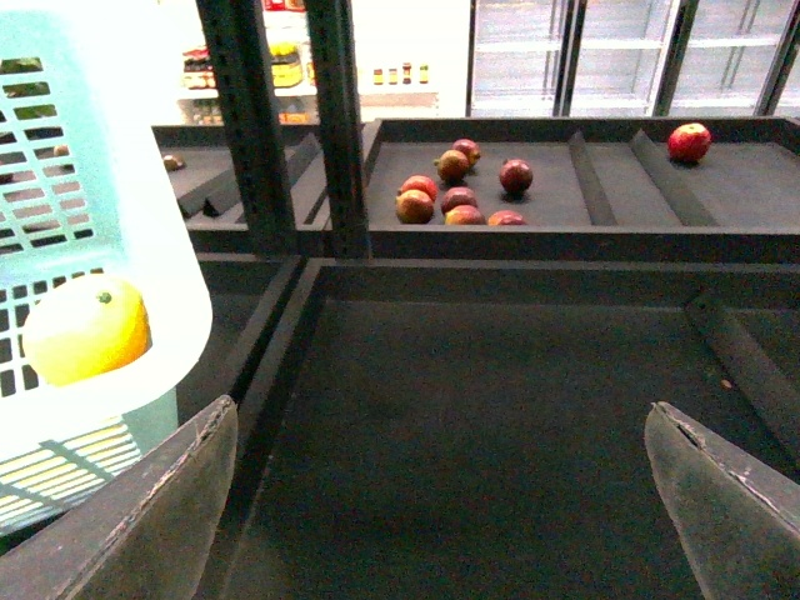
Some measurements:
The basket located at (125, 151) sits 0.24m from the gripper's fingertips.
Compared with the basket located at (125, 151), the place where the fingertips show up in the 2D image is lower.
